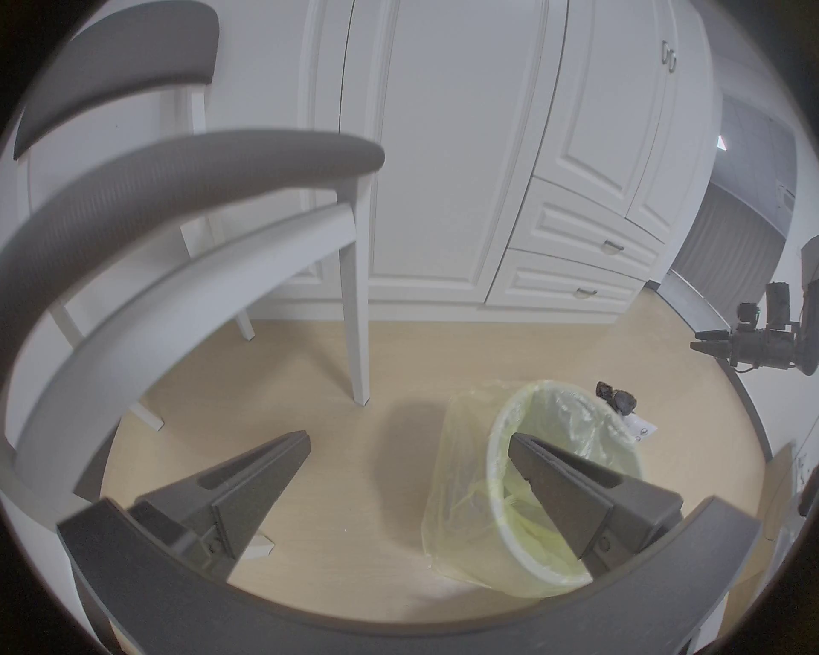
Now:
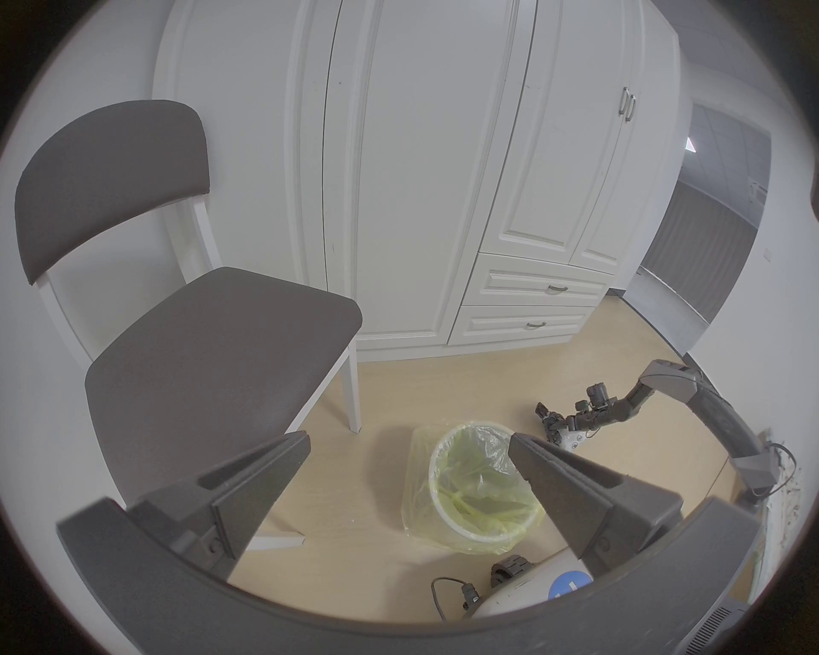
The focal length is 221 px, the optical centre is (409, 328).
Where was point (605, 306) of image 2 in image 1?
[643, 297]
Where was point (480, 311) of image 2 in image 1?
[528, 261]
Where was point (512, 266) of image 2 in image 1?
[568, 204]
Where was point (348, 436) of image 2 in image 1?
[350, 409]
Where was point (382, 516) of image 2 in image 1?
[390, 527]
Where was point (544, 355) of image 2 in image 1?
[590, 334]
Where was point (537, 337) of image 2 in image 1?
[585, 310]
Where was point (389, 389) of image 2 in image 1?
[410, 354]
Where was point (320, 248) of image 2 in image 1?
hidden
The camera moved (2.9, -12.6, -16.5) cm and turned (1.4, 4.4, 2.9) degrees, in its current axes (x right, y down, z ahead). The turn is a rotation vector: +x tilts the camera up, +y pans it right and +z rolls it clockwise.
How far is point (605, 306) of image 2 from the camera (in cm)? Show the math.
Match in image 1: (643, 297)
Lens distortion: too large to triangulate
Estimated depth ≈ 159.0 cm
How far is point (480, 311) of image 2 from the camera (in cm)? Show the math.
Match in image 1: (528, 261)
Lens distortion: too large to triangulate
Estimated depth ≈ 73.2 cm
